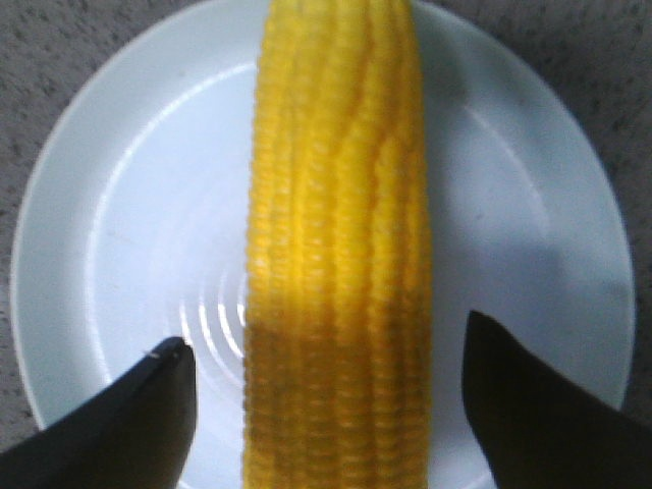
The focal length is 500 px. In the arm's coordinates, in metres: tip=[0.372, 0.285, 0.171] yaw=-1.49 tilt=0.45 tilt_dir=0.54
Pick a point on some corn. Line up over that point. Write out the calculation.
Corn: pixel (338, 330)
Where the gripper would land: (335, 370)
Offset right in the picture ≈ 0.002 m
Offset up in the picture ≈ 0.011 m
Picture right, in the arm's axes = (cos(yaw), sin(yaw)) = (cos(-1.49), sin(-1.49)) = (0.081, -0.997)
Picture up, in the arm's axes = (-sin(yaw), cos(yaw)) = (0.997, 0.081)
Move = offset right * picture right + offset up * picture up = 0.002 * (0.081, -0.997) + 0.011 * (0.997, 0.081) = (0.011, -0.001) m
Target = tip + move = (0.372, 0.285) + (0.011, -0.001) = (0.383, 0.284) m
Length of the move = sqrt(0.011^2 + (-0.001)^2) = 0.011 m
Lined up already (within 0.02 m)? 0.011 < 0.02, so yes
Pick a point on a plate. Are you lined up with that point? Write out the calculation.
Plate: pixel (129, 249)
Where the gripper would land: (335, 370)
Offset right in the picture ≈ -0.078 m
Offset up in the picture ≈ 0.030 m
Picture right, in the arm's axes = (cos(yaw), sin(yaw)) = (cos(-1.49), sin(-1.49)) = (0.081, -0.997)
Picture up, in the arm's axes = (-sin(yaw), cos(yaw)) = (0.997, 0.081)
Move = offset right * picture right + offset up * picture up = -0.078 * (0.081, -0.997) + 0.030 * (0.997, 0.081) = (0.024, 0.080) m
Target = tip + move = (0.372, 0.285) + (0.024, 0.080) = (0.396, 0.365) m
Length of the move = sqrt(0.024^2 + 0.080^2) = 0.084 m
Lined up (within 0.02 m)? 0.084 >= 0.02, so no
